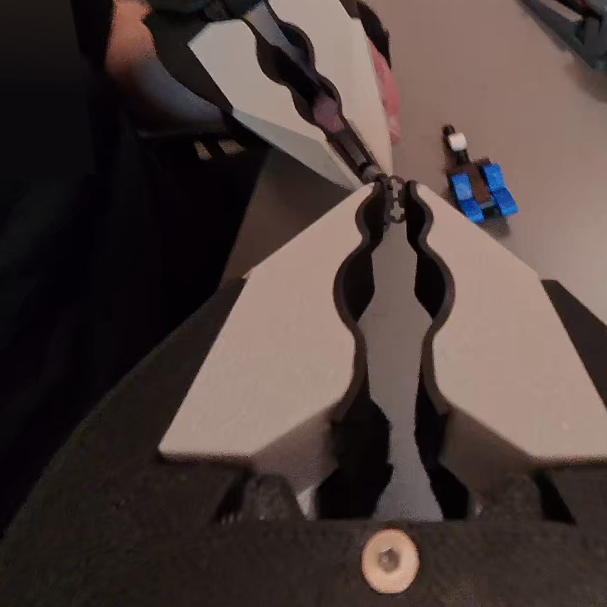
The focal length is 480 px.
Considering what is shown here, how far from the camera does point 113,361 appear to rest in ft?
0.95

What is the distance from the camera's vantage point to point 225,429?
7.3 centimetres

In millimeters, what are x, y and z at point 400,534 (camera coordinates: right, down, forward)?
(11, 24, 55)

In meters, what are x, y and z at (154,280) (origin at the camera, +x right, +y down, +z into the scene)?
(-0.085, -0.019, 0.313)

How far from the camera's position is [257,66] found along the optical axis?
0.602 ft

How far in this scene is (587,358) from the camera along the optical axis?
0.07 m

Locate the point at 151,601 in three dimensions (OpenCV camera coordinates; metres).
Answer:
(-0.013, 0.028, 0.055)

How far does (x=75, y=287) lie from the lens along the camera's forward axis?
0.915 ft

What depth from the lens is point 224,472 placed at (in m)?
0.07

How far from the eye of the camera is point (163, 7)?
0.20 metres

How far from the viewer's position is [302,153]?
178mm

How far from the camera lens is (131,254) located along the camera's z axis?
306 millimetres
